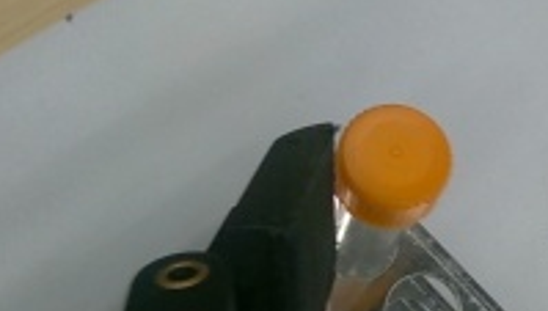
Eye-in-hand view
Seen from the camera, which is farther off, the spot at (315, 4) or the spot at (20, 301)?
The spot at (315, 4)
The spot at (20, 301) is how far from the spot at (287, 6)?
15.5 cm
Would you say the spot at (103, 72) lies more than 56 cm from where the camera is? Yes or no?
No
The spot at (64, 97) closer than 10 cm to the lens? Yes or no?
No
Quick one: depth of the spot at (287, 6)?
27.3 cm
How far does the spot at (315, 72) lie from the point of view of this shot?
25.8 cm
